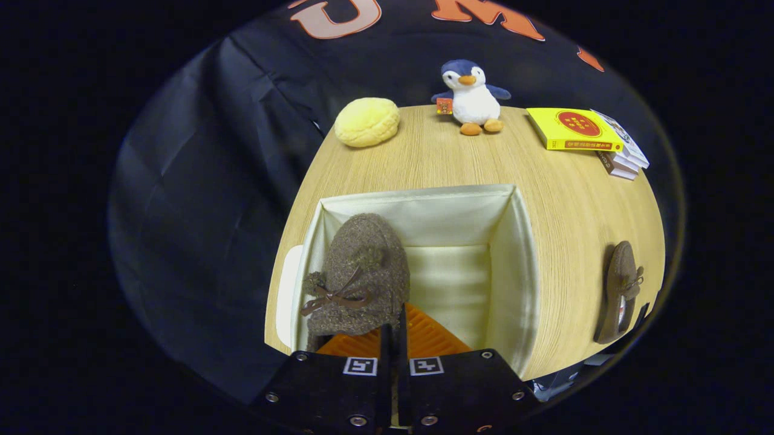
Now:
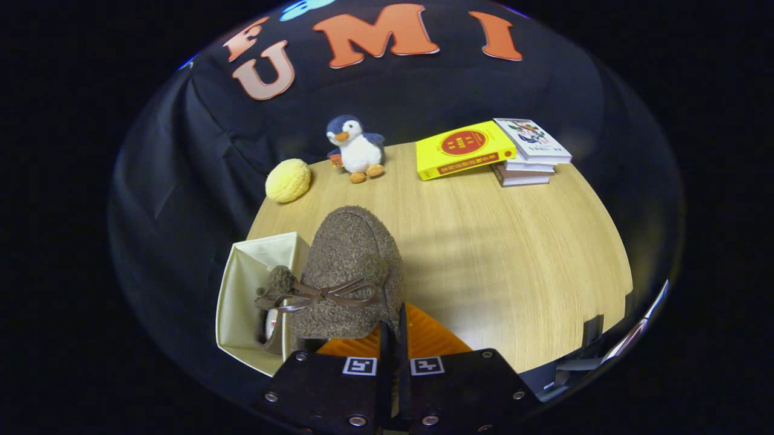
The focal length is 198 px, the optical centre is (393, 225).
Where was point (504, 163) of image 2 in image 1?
[612, 154]
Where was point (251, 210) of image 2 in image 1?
[292, 163]
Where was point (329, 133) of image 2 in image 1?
[449, 73]
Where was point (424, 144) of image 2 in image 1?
[538, 111]
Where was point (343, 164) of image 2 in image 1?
[453, 110]
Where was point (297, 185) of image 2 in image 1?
[389, 126]
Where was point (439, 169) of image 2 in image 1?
[566, 142]
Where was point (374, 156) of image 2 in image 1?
[494, 112]
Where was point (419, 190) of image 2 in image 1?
[546, 158]
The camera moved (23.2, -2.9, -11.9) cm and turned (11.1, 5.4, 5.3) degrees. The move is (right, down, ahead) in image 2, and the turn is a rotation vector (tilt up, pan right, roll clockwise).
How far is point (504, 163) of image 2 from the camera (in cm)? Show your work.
Match in image 1: (612, 154)
Lens distortion: too large to triangulate
Estimated depth: about 42.3 cm
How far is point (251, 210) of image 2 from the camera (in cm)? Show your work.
Match in image 1: (292, 163)
Lens distortion: too large to triangulate
Estimated depth: about 89.0 cm
